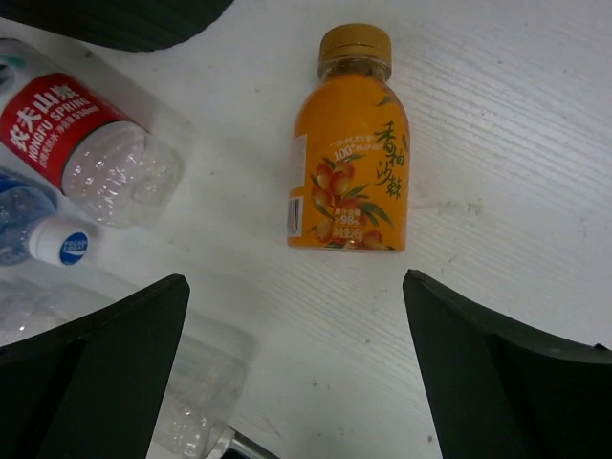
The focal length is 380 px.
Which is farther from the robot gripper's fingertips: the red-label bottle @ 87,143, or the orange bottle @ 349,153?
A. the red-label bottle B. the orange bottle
A.
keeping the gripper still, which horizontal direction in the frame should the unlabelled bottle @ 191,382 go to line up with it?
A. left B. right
B.
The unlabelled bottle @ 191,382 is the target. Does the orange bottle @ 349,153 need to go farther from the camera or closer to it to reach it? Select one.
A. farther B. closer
A.
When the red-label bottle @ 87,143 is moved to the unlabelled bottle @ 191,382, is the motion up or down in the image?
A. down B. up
A.
